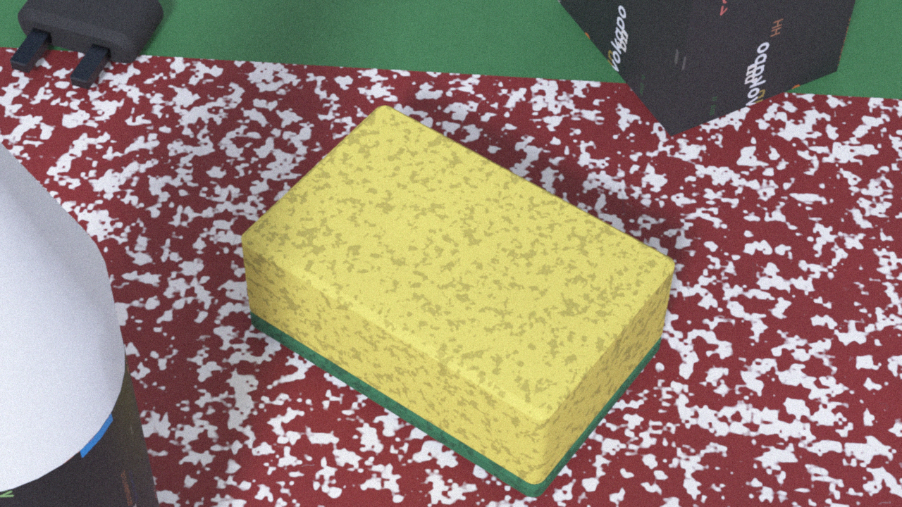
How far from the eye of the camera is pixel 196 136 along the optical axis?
0.559m

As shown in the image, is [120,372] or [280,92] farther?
[280,92]

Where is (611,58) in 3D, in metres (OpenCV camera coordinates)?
(0.054, -0.066, 0.580)

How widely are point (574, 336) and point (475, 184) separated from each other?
0.060 metres

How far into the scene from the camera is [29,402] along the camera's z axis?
1.064ft

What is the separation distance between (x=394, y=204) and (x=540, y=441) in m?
0.083

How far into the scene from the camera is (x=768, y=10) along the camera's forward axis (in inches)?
21.16

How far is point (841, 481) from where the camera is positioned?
47.9cm

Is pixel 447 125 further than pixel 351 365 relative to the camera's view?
Yes

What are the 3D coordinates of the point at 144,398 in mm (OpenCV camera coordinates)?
(-88, 41, 493)

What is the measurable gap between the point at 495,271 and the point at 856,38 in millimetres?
194

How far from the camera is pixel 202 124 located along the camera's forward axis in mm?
562

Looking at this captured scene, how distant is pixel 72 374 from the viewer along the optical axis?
12.98 inches

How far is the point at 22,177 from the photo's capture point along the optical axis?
31.9 centimetres

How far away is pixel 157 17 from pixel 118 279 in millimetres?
107

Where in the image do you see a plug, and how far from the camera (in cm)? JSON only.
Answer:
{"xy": [86, 32], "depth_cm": 57.1}

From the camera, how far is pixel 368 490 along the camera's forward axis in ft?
1.557

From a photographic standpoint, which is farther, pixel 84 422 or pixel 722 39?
pixel 722 39
